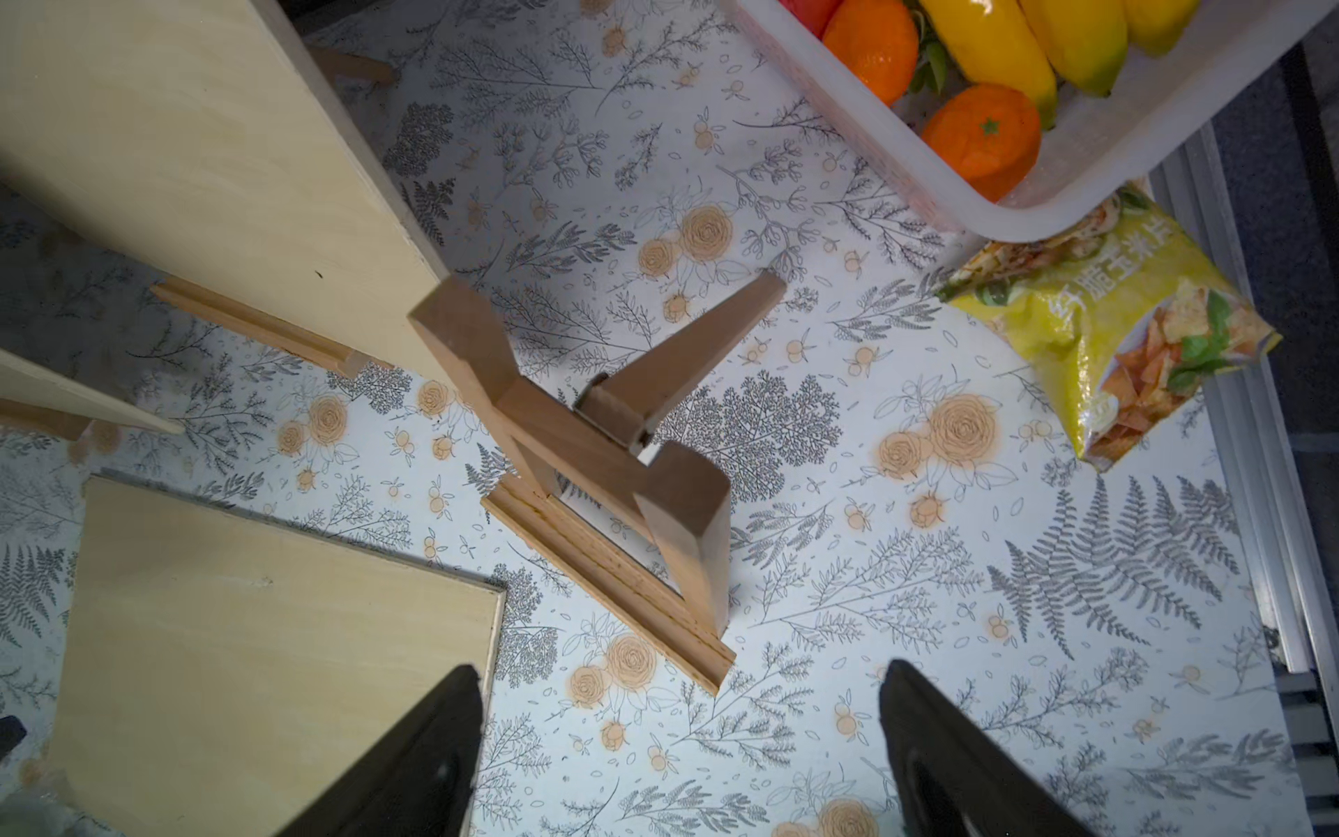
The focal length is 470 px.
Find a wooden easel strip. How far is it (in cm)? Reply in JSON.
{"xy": [560, 536], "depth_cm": 30.9}
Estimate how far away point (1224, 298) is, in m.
0.253
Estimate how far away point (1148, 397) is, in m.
0.258
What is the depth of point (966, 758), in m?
0.072
